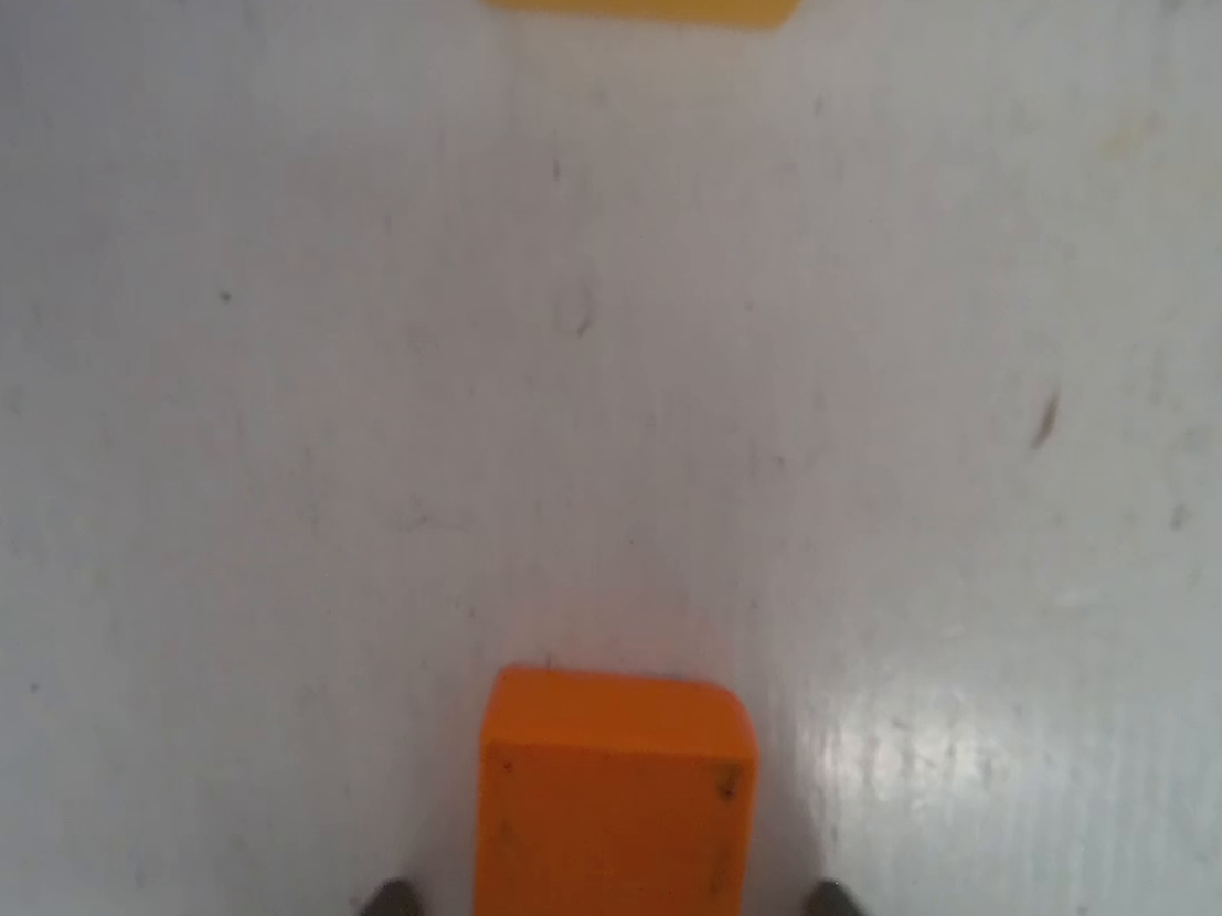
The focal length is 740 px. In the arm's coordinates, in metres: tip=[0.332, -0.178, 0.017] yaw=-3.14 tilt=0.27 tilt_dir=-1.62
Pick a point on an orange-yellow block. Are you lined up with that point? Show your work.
Orange-yellow block: at (614, 760)
Spot straight below the gripper: (572, 898)
Error right in the image ~ 0.004 m
Error up in the image ~ 0.030 m
Image right, in the arm's axes = (cos(yaw), sin(yaw)) = (cos(-3.14), sin(-3.14)) = (-1.000, -0.002)
Image up, in the arm's axes = (-sin(yaw), cos(yaw)) = (0.002, -1.000)
Move = error right * image right + error up * image up = 0.004 * (-1.000, -0.002) + 0.030 * (0.002, -1.000) = (-0.004, -0.030) m
Goal = tip + move = (0.332, -0.178) + (-0.004, -0.030) = (0.328, -0.208) m
Distance to move = sqrt((-0.004)**2 + (-0.030)**2) = 0.030 m
Lined up (within 0.02 m)? 0.030 >= 0.02, so no
